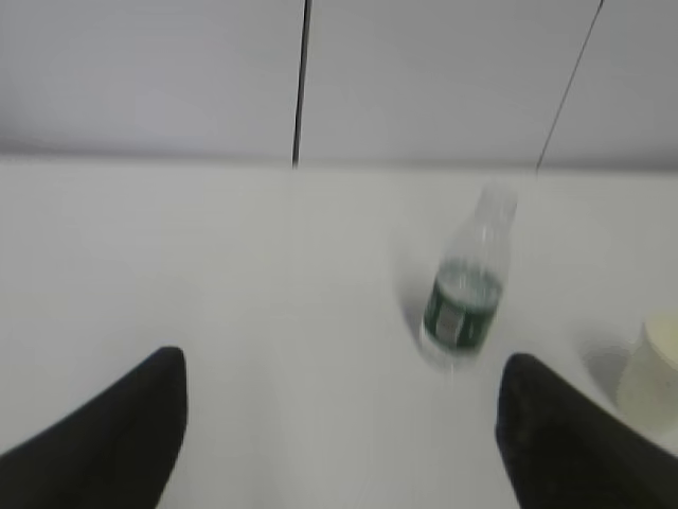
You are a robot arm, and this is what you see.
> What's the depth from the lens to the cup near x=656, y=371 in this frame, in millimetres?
I'd say 404 mm.
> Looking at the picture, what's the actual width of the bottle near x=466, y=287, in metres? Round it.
Something like 0.06 m.
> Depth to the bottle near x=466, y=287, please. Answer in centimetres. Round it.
Maybe 42 cm.
